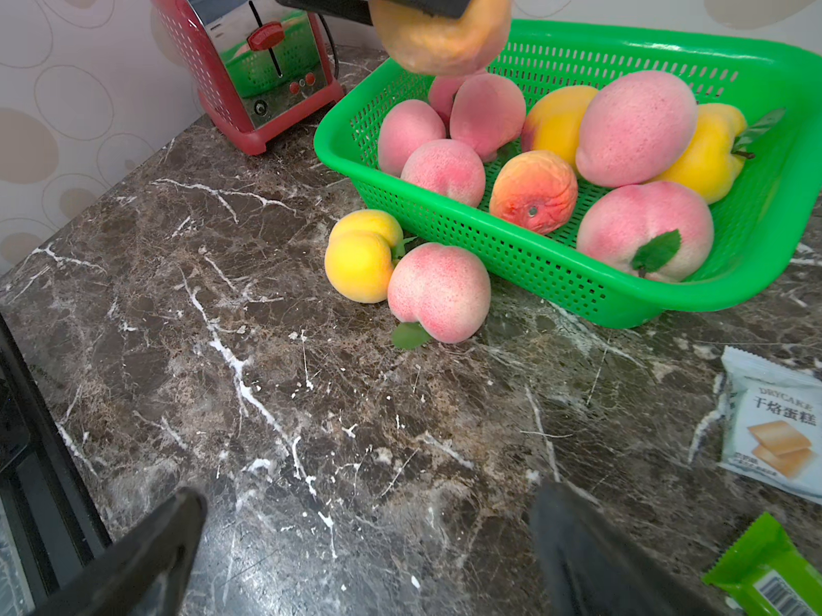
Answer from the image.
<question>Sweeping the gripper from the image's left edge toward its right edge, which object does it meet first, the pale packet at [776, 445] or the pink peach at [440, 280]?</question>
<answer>the pink peach</answer>
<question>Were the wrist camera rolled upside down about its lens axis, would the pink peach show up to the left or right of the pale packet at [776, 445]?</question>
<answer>right</answer>
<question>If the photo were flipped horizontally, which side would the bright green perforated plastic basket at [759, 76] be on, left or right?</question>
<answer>left</answer>
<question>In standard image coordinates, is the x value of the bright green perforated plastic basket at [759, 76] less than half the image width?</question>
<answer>no</answer>
